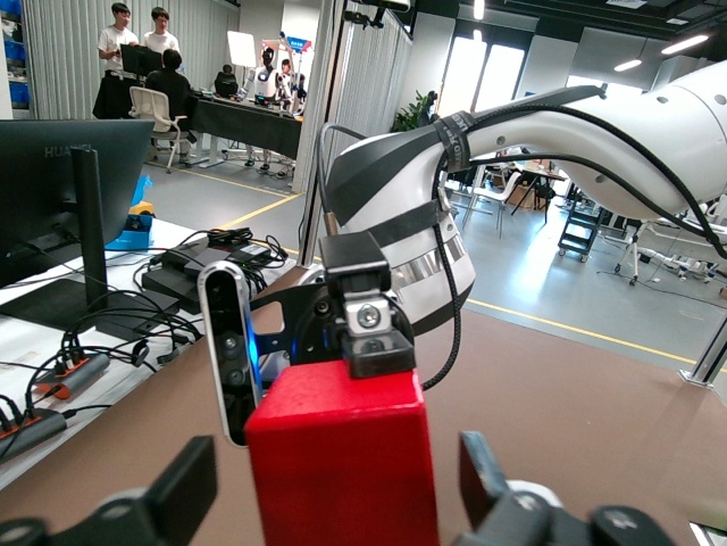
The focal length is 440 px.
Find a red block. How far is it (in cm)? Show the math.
Position in the image: (339, 443)
Endpoints: (253, 465), (429, 449)
Apparent size = sqrt((429 - 253)^2 + (465 - 449)^2) = 177 px
True size: about 5.7 cm
Depth = focal length * true size / apparent size = 440 * 5.7 / 177 = 14.2 cm
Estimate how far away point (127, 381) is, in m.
0.754
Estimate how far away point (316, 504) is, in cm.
14.2
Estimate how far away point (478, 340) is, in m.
1.167
